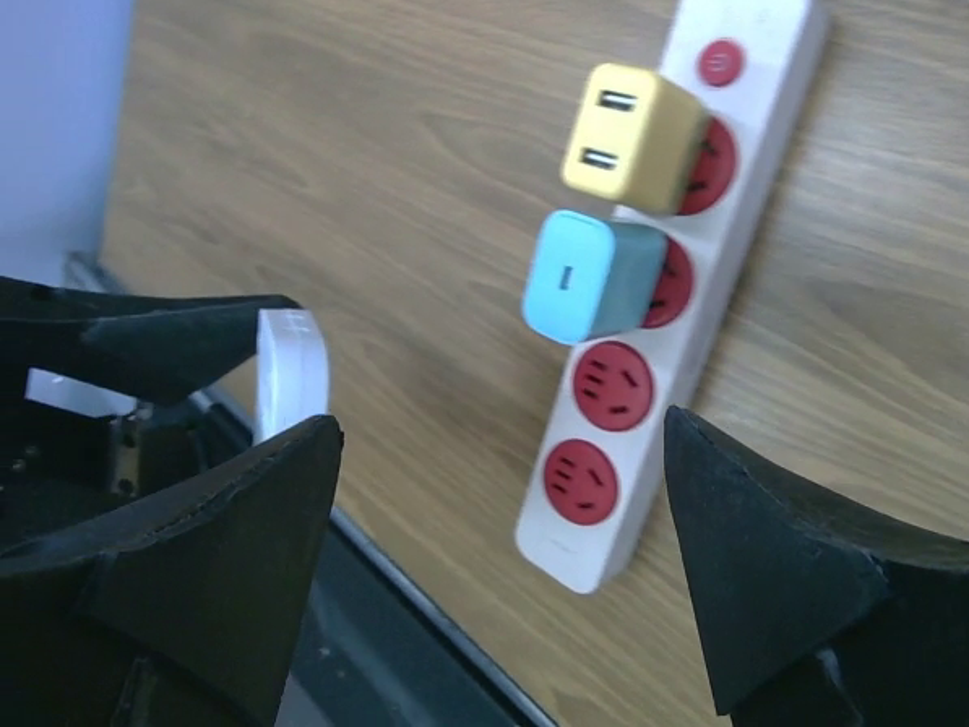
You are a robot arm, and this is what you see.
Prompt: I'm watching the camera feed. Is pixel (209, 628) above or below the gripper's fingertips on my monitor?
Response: Below

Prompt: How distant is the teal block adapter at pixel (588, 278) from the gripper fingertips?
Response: About 3.0 inches

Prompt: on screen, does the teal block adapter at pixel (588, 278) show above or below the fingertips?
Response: Above

